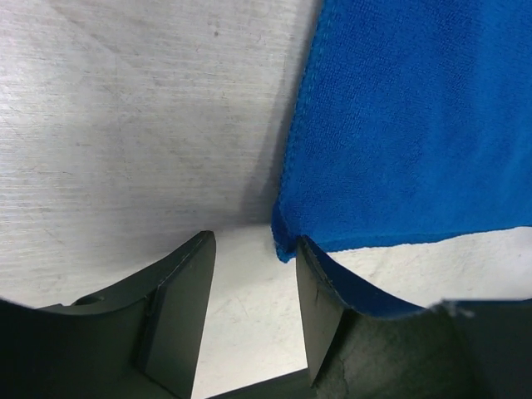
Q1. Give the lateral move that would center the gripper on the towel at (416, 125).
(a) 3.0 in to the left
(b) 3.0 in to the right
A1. b

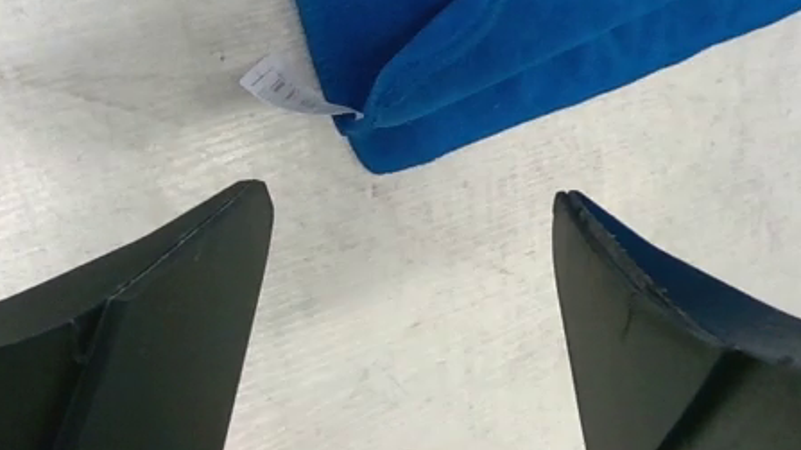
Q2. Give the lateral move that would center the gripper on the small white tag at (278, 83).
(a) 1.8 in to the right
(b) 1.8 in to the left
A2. b

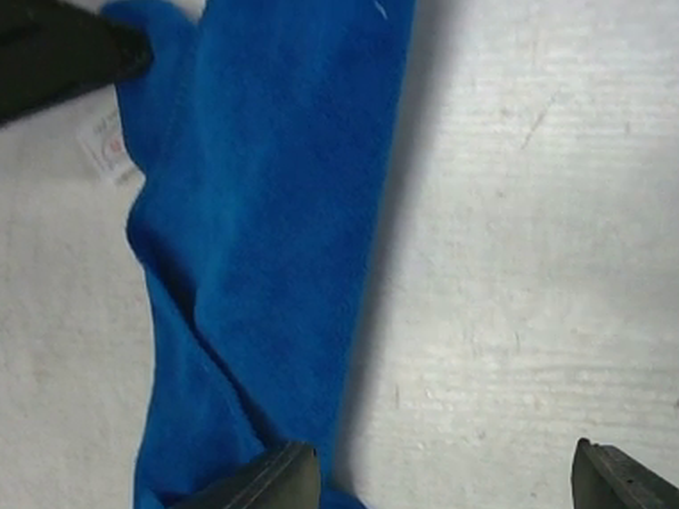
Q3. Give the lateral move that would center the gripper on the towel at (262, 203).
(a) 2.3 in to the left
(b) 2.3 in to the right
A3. a

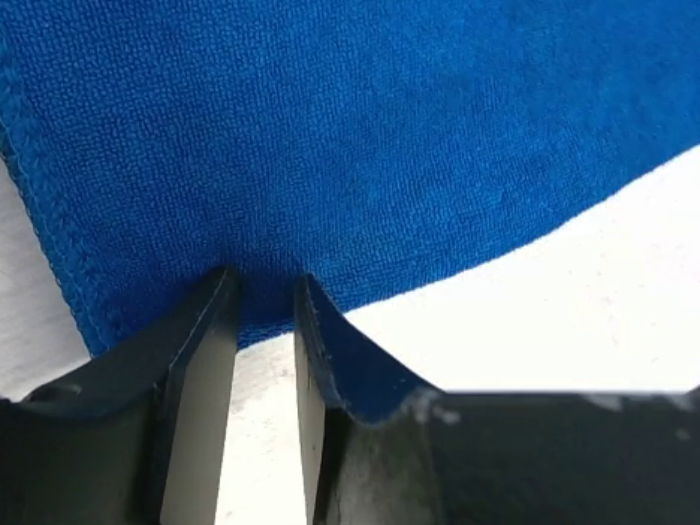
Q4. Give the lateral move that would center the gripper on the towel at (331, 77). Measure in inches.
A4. 0.6 in to the right.

